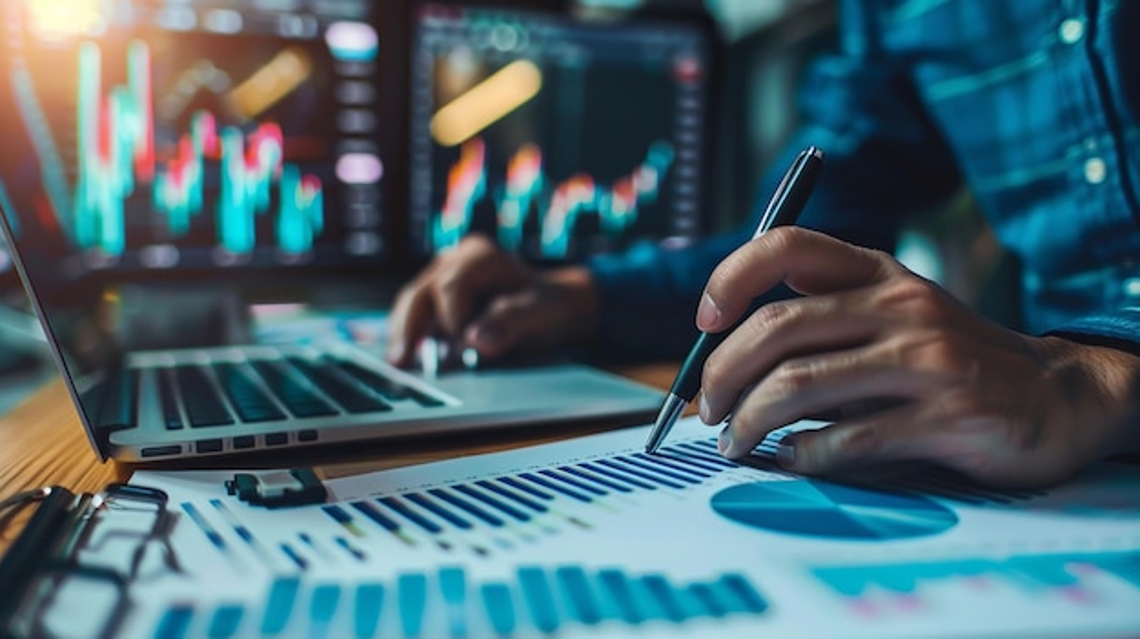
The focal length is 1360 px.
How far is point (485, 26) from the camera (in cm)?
87.7
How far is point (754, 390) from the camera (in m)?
0.459
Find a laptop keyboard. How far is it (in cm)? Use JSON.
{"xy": [279, 390], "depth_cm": 58.9}
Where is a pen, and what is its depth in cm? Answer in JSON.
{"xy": [707, 343], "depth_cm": 48.3}
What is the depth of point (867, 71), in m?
0.847
